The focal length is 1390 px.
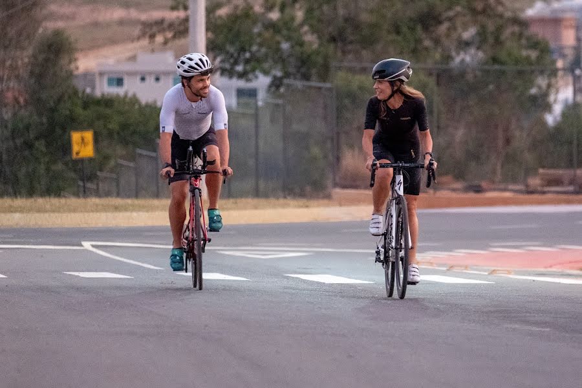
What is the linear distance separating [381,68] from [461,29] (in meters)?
44.2

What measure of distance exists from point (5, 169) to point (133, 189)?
35.8 ft

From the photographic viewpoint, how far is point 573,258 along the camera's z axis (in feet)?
54.9

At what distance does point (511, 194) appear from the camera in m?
30.5

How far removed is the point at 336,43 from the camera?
51875 mm

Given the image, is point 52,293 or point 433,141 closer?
point 52,293

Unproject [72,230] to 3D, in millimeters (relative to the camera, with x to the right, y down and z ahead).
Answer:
(-3283, 550, 20844)

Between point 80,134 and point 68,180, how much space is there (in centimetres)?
193

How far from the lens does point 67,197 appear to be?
2858 centimetres

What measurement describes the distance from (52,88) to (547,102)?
12.2m

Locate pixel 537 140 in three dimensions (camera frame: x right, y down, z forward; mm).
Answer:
(5441, -1177, 30562)

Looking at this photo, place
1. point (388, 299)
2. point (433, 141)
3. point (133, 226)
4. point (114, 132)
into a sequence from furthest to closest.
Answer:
point (114, 132) → point (433, 141) → point (133, 226) → point (388, 299)

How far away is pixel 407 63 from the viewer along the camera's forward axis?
1109cm

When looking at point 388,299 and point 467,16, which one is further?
point 467,16

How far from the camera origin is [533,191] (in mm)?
30766

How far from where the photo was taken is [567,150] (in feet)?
101

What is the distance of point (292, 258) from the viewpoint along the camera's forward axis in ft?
52.7

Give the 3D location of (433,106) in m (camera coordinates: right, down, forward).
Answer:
(3.08, -1.89, 29.92)

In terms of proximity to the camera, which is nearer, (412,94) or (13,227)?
(412,94)

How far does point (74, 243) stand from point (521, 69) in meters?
15.2

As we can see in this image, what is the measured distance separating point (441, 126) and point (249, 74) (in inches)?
937

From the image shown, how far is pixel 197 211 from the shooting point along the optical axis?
37.6 feet

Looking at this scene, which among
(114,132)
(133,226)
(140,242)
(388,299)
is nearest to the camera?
(388,299)
